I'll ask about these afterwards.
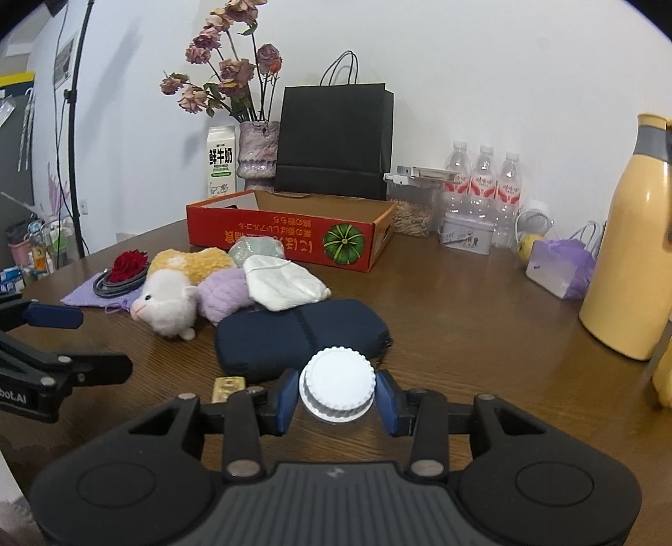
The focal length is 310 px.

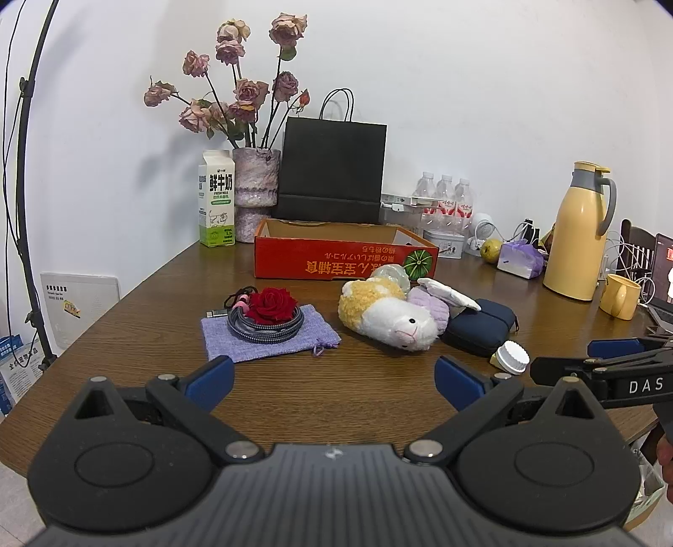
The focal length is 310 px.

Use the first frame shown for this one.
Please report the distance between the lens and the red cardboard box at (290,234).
Roughly 0.435 metres.
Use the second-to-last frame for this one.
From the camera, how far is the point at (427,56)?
Roughly 0.541 metres.
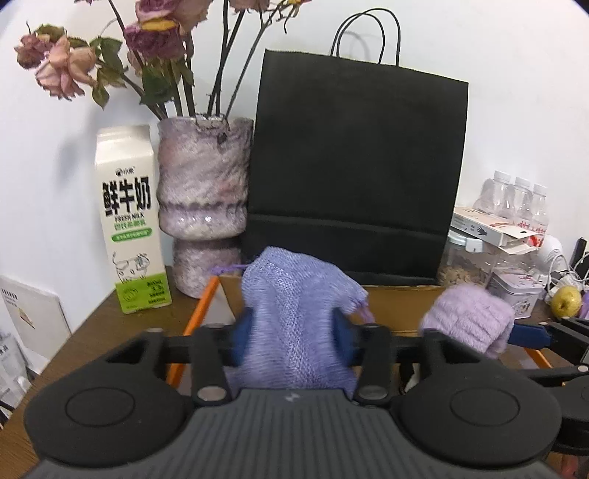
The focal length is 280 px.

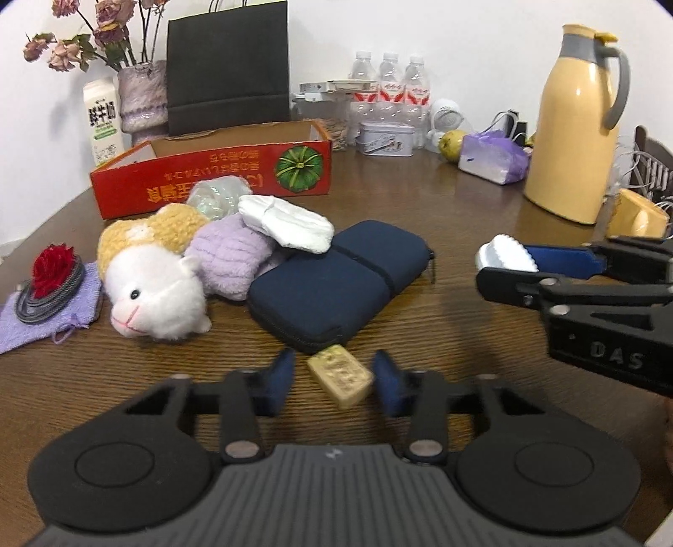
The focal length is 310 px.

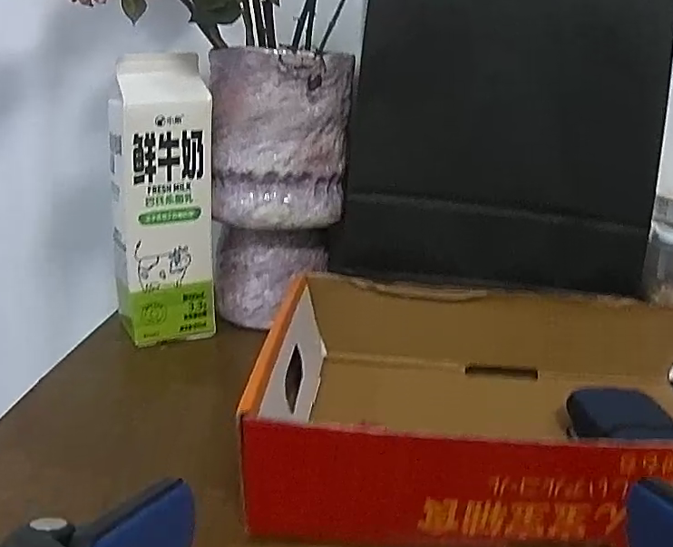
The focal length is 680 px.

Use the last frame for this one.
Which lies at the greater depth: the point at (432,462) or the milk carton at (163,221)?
The milk carton at (163,221).
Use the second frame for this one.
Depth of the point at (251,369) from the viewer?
Roughly 0.281 metres.
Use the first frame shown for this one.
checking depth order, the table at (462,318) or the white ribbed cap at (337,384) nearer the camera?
The white ribbed cap.
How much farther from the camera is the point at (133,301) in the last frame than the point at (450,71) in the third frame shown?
0.197 metres.
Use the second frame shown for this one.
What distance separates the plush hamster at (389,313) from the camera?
Roughly 0.321 metres.
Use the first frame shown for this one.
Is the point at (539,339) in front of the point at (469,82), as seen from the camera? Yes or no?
Yes.
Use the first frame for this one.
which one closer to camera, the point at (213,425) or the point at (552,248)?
The point at (213,425).
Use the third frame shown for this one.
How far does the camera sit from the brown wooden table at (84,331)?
Roughly 0.259 metres.
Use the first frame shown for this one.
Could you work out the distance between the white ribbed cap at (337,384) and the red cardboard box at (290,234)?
Roughly 0.332 metres.
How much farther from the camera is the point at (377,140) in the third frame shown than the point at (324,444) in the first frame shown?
0.107 metres.
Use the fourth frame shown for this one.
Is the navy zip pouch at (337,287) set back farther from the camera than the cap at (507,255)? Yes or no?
Yes.
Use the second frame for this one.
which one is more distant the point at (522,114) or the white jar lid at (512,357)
The point at (522,114).
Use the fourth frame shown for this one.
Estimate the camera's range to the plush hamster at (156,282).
Roughly 0.158 metres.
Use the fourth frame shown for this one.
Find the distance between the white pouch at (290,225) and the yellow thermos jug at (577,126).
Roughly 0.418 metres.
